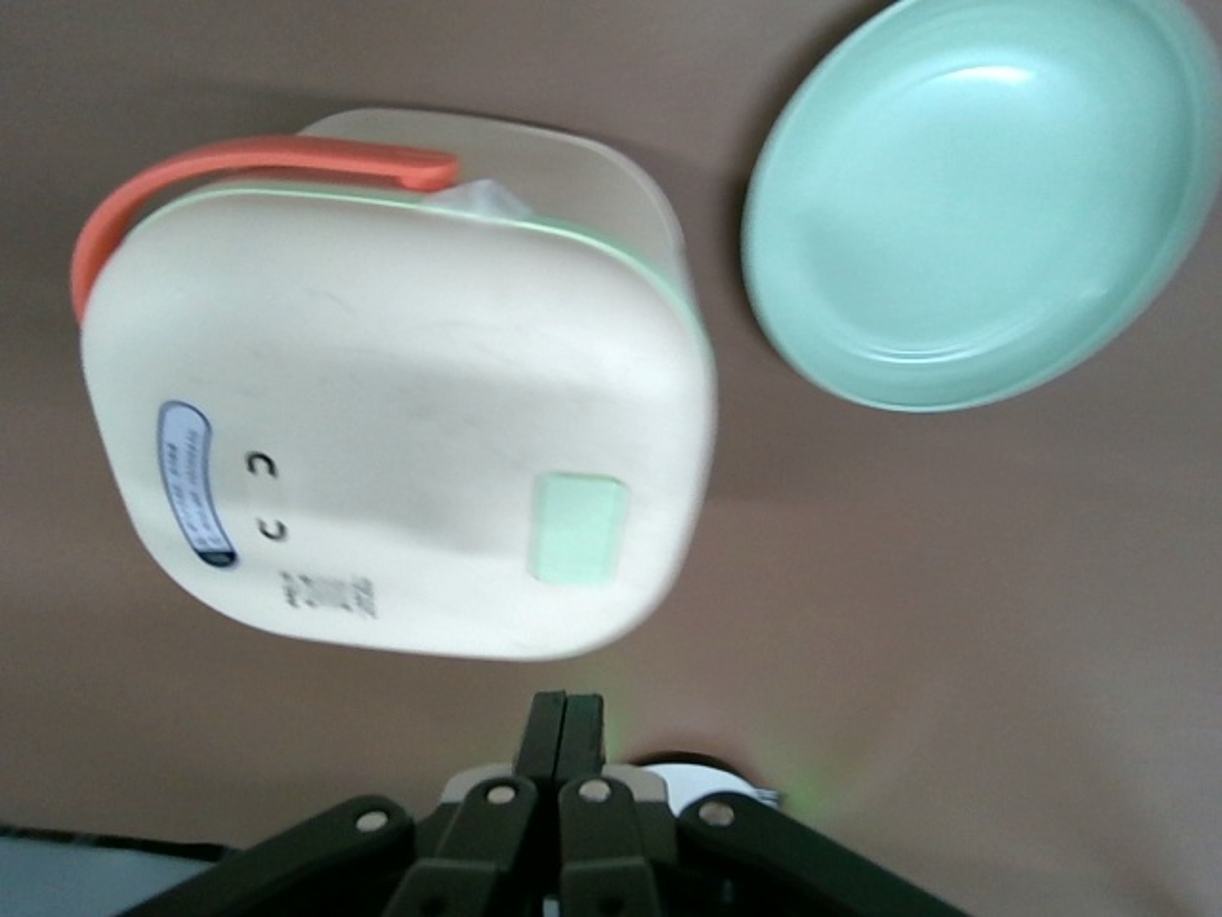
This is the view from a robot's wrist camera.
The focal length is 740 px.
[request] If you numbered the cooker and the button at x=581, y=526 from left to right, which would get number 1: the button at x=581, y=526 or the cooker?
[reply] The cooker.
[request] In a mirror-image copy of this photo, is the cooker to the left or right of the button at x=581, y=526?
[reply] Right.
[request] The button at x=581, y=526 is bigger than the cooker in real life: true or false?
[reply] False.
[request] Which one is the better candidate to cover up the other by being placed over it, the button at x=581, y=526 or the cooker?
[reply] The cooker.
